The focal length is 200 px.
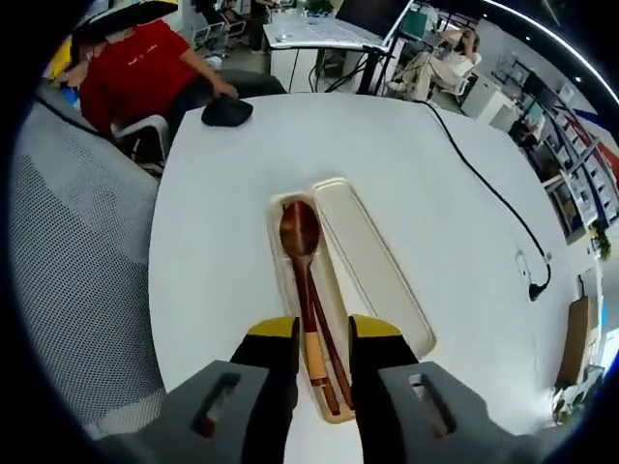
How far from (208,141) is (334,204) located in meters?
0.23

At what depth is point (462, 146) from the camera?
37.3 centimetres

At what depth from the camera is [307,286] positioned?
0.624 feet

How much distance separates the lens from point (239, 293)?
0.18 m

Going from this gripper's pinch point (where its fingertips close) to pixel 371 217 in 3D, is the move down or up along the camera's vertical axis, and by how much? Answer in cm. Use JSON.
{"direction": "up", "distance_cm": 6.6}

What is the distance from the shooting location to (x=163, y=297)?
0.546ft

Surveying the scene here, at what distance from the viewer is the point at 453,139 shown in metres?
0.36

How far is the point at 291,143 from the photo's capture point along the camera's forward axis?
287mm

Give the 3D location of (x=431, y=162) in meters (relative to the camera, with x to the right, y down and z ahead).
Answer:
(0.200, -0.112, 0.314)

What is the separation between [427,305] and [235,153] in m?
0.33

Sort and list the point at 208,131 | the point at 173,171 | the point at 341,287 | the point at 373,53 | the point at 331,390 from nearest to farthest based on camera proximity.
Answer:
the point at 331,390 → the point at 341,287 → the point at 173,171 → the point at 208,131 → the point at 373,53

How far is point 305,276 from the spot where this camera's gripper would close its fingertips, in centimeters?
7.1

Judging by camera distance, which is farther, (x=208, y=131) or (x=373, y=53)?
(x=373, y=53)

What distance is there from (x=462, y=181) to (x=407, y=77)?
180.8cm

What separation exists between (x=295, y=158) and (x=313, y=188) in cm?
6.2

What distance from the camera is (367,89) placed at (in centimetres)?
56.8

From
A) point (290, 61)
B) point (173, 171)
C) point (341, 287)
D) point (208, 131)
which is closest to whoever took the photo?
point (341, 287)

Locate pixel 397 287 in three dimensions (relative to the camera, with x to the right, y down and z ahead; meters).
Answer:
(0.085, 0.068, 0.205)

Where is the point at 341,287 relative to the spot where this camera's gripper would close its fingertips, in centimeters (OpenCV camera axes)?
(1.1, 0.8, 7.2)

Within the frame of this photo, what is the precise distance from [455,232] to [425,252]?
73 mm

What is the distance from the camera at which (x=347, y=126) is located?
324 mm

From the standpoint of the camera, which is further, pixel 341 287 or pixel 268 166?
pixel 268 166

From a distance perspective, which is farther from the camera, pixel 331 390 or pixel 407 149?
pixel 407 149

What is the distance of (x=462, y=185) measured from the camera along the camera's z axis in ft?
1.00

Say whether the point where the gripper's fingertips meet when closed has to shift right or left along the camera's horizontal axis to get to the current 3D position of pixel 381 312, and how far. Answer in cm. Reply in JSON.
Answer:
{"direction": "right", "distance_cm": 5.2}

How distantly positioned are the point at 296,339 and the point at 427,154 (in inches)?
14.53

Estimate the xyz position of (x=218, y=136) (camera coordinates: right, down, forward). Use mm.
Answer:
(-167, -145, 282)
